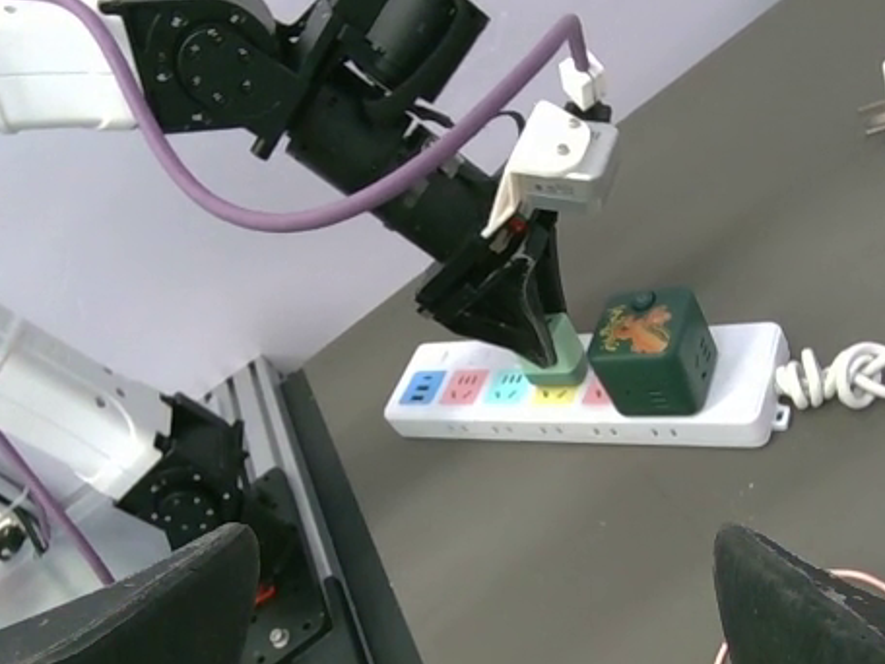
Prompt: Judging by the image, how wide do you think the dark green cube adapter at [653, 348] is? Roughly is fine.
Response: about 79 mm

